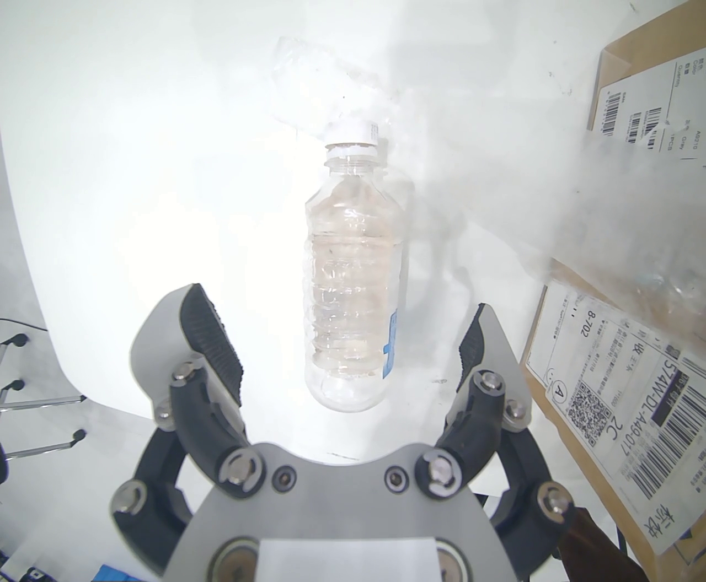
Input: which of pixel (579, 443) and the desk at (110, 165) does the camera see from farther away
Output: desk at (110, 165)
